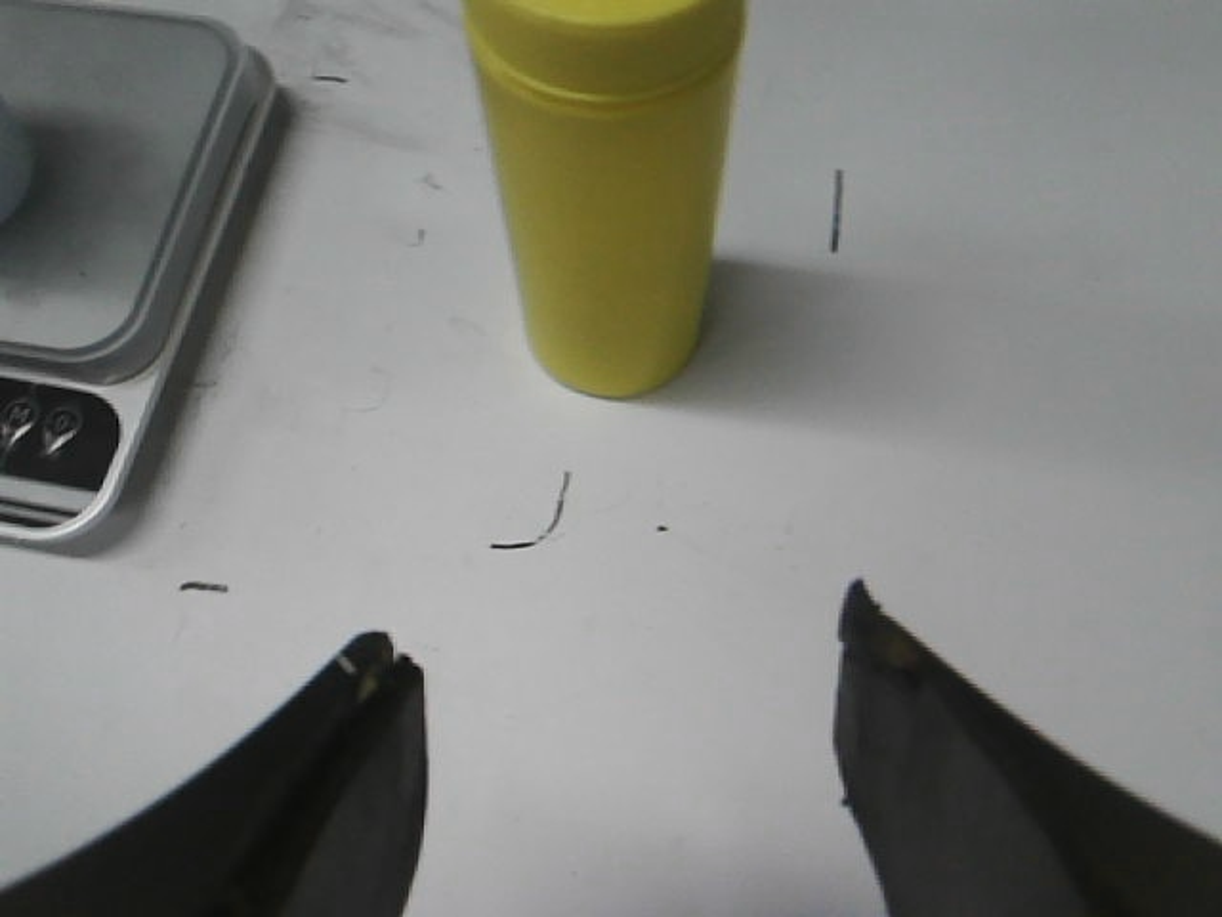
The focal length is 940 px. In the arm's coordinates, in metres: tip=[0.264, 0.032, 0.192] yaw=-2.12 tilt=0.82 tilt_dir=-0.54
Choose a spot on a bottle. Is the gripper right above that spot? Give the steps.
Bottle: pixel (608, 94)
Spot straight below the gripper: (639, 813)
Offset right in the image ≈ -0.002 m
Offset up in the image ≈ 0.129 m
Image right, in the arm's axes = (cos(yaw), sin(yaw)) = (cos(-2.12), sin(-2.12)) = (-0.522, -0.853)
Image up, in the arm's axes = (-sin(yaw), cos(yaw)) = (0.853, -0.522)
Move = offset right × image right + offset up × image up = -0.002 × (-0.522, -0.853) + 0.129 × (0.853, -0.522) = (0.111, -0.066) m
New position = tip + move = (0.264, 0.032) + (0.111, -0.066) = (0.375, -0.034) m
Length of the move = √(0.111² + (-0.066)²) = 0.129 m
Lined up (within 0.02 m)? 0.129 ≥ 0.02, so no
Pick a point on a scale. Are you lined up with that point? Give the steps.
Scale: pixel (142, 109)
Spot straight below the gripper: (639, 813)
Offset right in the image ≈ -0.165 m
Offset up in the image ≈ 0.225 m
Image right, in the arm's axes = (cos(yaw), sin(yaw)) = (cos(-2.12), sin(-2.12)) = (-0.522, -0.853)
Image up, in the arm's axes = (-sin(yaw), cos(yaw)) = (0.853, -0.522)
Move = offset right × image right + offset up × image up = -0.165 × (-0.522, -0.853) + 0.225 × (0.853, -0.522) = (0.278, 0.023) m
New position = tip + move = (0.264, 0.032) + (0.278, 0.023) = (0.542, 0.055) m
Length of the move = √(0.278² + 0.023²) = 0.279 m
Lined up (within 0.02 m)? 0.279 ≥ 0.02, so no
